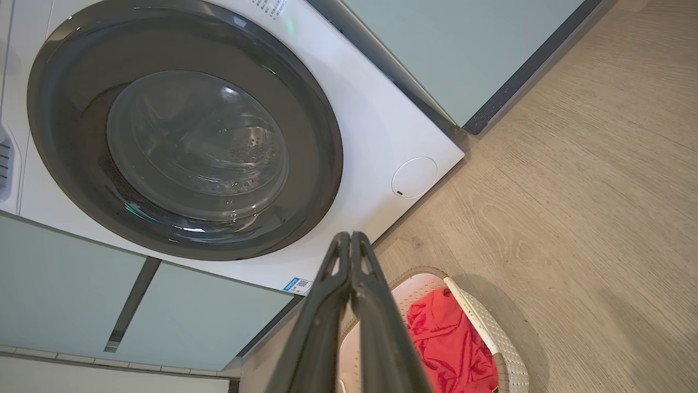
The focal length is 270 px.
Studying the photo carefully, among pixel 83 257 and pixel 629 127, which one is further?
pixel 83 257

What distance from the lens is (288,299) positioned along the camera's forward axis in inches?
33.06

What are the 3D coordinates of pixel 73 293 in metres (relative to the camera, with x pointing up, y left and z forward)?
(-0.247, 0.677, 0.632)

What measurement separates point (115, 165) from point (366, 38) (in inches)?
19.43

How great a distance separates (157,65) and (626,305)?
0.74m

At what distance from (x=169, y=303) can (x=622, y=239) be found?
0.99 meters

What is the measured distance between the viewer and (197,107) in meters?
0.45

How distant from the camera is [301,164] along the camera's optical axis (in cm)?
52.3

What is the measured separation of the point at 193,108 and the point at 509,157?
624 millimetres

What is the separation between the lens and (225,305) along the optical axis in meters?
0.79

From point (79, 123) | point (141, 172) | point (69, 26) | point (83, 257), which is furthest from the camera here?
point (83, 257)

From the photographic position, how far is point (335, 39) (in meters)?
0.43

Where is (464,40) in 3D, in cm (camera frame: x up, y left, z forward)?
(28.1, -21.5, 48.5)

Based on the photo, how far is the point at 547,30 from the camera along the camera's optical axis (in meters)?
0.51

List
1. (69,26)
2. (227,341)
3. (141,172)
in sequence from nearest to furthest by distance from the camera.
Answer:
(69,26) → (141,172) → (227,341)

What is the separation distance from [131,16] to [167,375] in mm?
1190

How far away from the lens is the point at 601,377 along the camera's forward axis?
33.1 centimetres

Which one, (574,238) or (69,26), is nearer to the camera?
(69,26)

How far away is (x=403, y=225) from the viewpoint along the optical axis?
719mm

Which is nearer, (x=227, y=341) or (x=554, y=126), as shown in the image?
(x=554, y=126)

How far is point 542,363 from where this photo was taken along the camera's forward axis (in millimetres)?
387

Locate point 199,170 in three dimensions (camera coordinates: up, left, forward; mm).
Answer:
(46, 293, 529)

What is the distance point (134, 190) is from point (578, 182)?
31.69 inches
